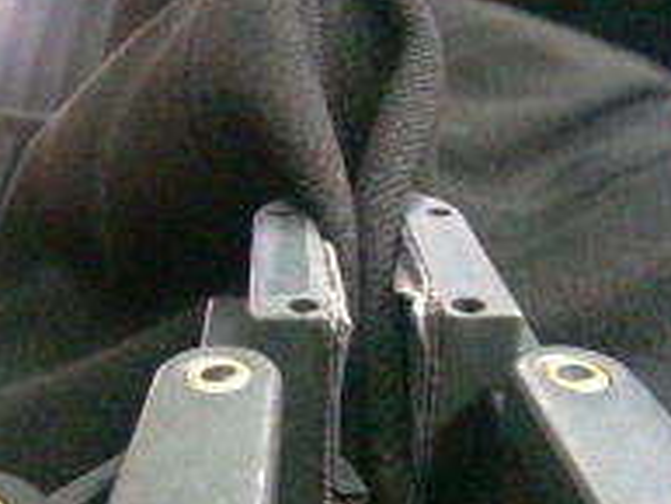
<question>How far away does the spot at (57, 5) sit from the point where this was shot? No need to be exact.</question>
<answer>Maybe 1922 millimetres.</answer>
<question>distance camera the spot at (307, 241)
No need to be exact.</question>
<answer>96 millimetres or so.</answer>
<question>What's the distance from my viewpoint to the spot at (231, 436)? No need to be exact.</question>
<answer>That's 65 millimetres.</answer>
<question>Need depth of the spot at (599, 432) from the camera. No need to be exact.</question>
<answer>67 millimetres.</answer>
<question>How far from the camera would you say the spot at (551, 401) is? No need to be exact.</question>
<answer>That's 71 millimetres.</answer>
